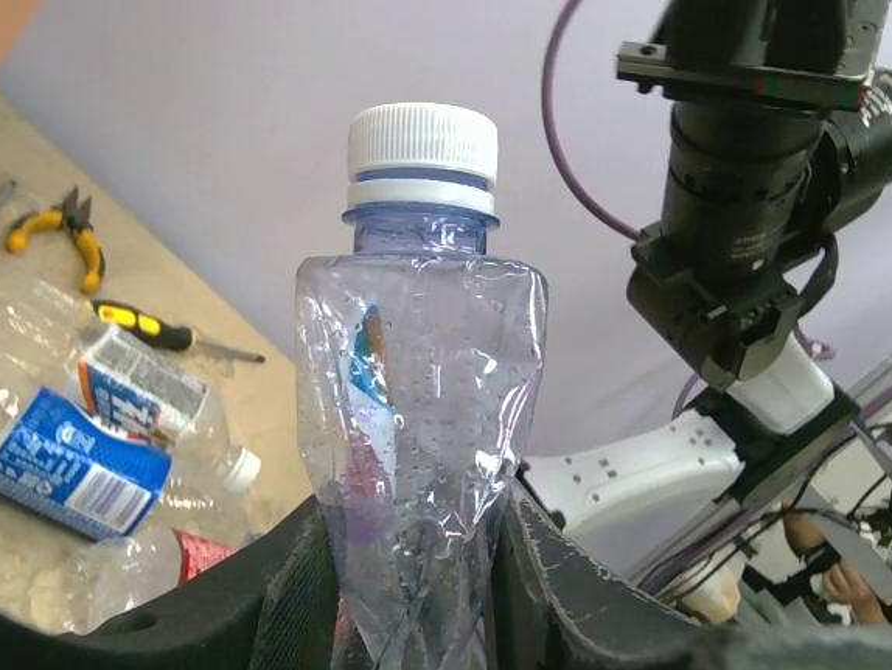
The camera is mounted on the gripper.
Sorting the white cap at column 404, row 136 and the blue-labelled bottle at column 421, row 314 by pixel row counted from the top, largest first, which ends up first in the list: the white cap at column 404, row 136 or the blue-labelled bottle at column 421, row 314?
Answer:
The blue-labelled bottle.
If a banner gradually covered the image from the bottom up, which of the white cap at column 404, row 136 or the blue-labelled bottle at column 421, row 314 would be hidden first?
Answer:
The blue-labelled bottle.
